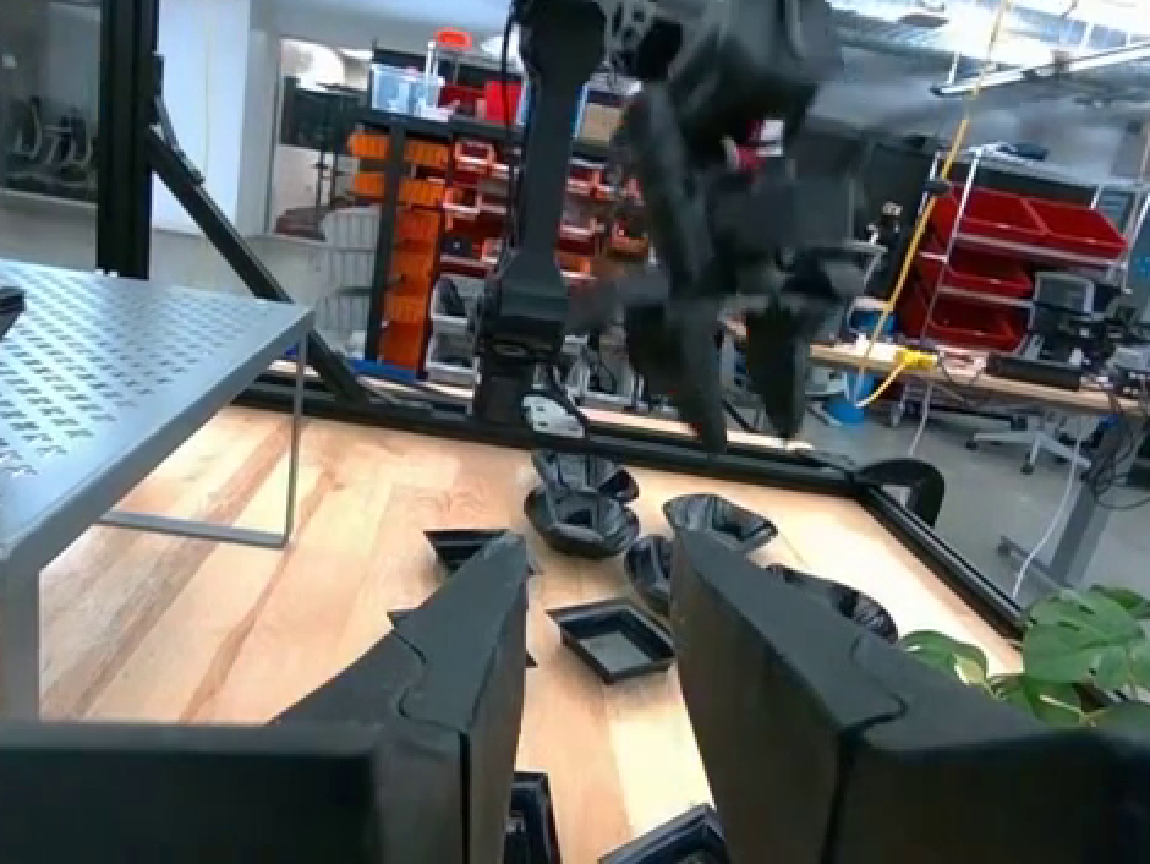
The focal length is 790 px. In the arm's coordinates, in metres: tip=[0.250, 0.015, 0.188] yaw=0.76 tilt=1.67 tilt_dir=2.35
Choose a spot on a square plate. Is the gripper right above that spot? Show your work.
Square plate: at (612, 632)
Where the gripper would land: below the picture
Error right in the picture ≈ 0.074 m
Error up in the picture ≈ 0.320 m
Picture right, in the arm's axes = (cos(yaw), sin(yaw)) = (cos(0.76), sin(0.76)) = (0.725, 0.689)
Picture up, in the arm's axes = (-sin(yaw), cos(yaw)) = (-0.689, 0.725)
Move = error right × picture right + error up × picture up = 0.074 × (0.725, 0.689) + 0.320 × (-0.689, 0.725) = (-0.167, 0.283) m
Target = tip + move = (0.250, 0.015) + (-0.167, 0.283) = (0.083, 0.298) m
Distance to move = √((-0.167)² + 0.283²) = 0.329 m
Lined up (within 0.02 m)? 0.329 ≥ 0.02, so no
